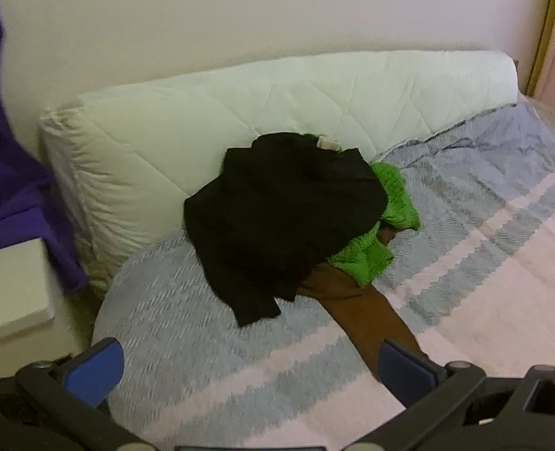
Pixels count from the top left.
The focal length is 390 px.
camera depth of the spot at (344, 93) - 810 millimetres
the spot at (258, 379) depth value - 469 millimetres
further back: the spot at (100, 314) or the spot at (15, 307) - The spot at (100, 314)
